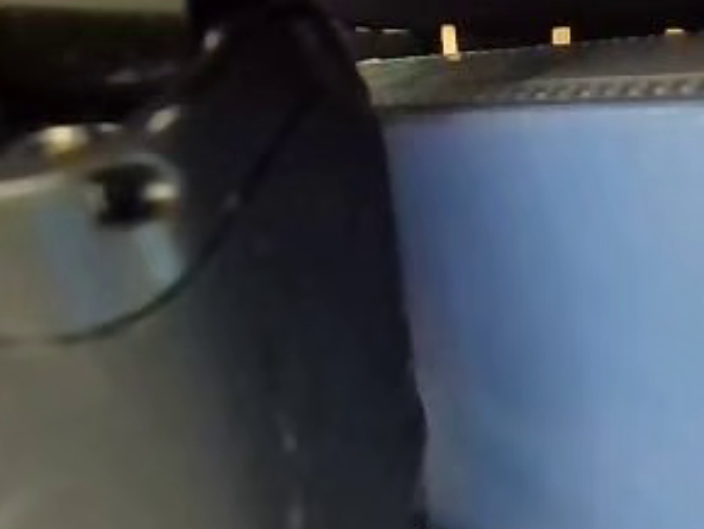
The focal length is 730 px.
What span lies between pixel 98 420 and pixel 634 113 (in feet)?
0.15

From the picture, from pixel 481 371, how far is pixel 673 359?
0.02 meters

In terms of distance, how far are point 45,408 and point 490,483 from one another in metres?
0.05

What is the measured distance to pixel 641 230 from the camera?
0.194 ft

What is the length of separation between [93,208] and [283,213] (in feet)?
0.04

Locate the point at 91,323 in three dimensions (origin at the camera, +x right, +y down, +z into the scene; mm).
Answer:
(-17, 4, 54)

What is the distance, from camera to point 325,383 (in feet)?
0.21

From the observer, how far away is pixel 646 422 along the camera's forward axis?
0.07m

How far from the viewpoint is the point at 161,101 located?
5.1 centimetres

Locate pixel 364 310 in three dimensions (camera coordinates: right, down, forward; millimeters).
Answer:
(1, 4, 68)

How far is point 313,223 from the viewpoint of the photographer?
61 millimetres

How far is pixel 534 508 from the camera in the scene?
0.268 ft

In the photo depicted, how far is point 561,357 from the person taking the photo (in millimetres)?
70

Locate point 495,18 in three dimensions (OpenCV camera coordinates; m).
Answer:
(0.015, -0.026, 0.074)

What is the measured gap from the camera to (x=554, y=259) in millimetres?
66

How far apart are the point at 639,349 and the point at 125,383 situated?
4.2 cm

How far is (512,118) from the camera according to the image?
0.06m

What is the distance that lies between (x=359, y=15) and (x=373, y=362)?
3.5 centimetres
